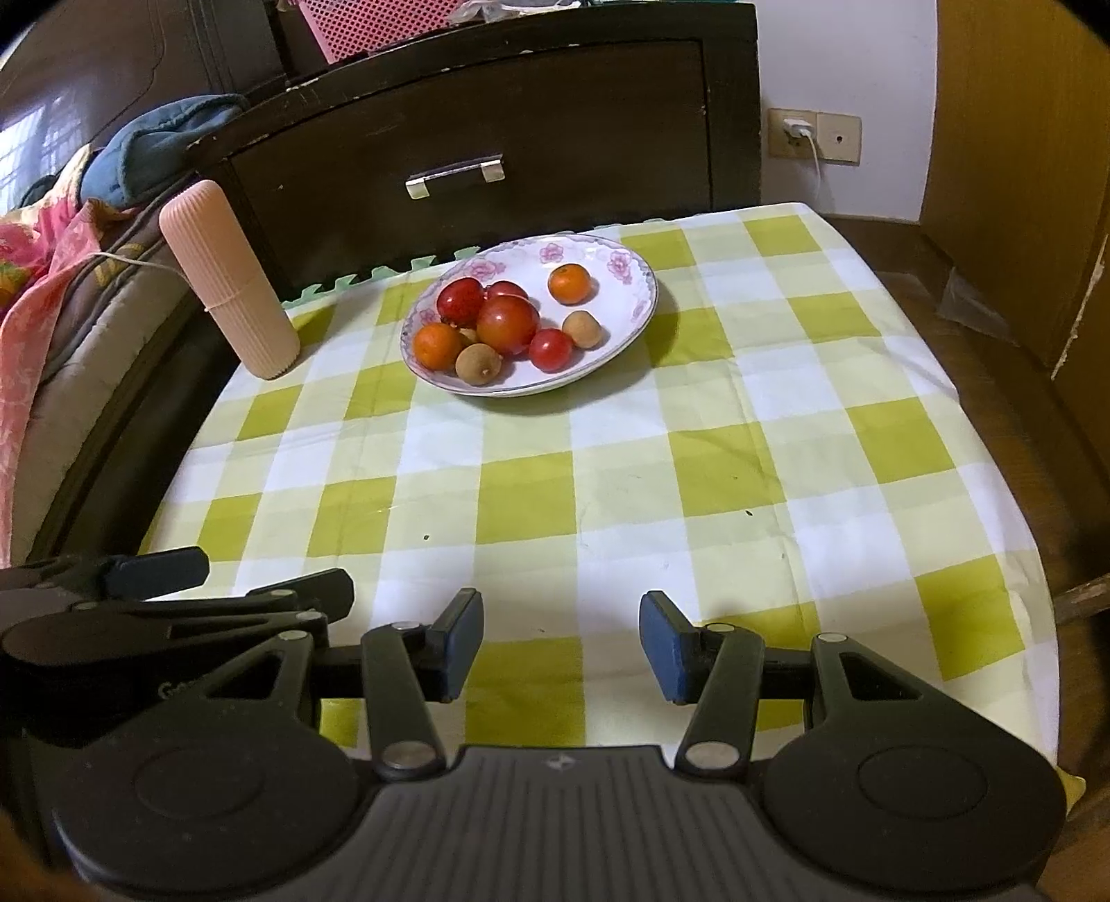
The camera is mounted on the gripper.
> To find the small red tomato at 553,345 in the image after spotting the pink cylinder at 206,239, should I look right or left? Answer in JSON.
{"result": "right"}
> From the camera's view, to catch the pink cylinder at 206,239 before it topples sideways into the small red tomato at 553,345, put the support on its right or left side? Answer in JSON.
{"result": "right"}
